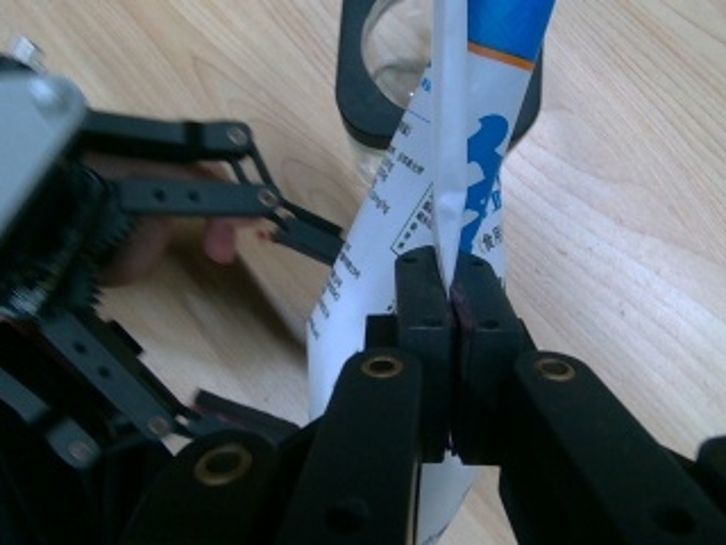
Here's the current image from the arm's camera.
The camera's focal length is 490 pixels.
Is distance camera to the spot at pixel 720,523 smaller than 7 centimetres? yes
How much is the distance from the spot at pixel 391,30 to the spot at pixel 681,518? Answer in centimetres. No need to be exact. Around 19 centimetres.
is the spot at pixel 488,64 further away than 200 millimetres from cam no
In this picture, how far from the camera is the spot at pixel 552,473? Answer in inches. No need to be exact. It's roughly 2 inches from the lens.
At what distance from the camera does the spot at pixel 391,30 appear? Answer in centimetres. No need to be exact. I'd estimate 19 centimetres.
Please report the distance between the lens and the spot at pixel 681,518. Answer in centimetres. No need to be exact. Estimated at 5 centimetres.
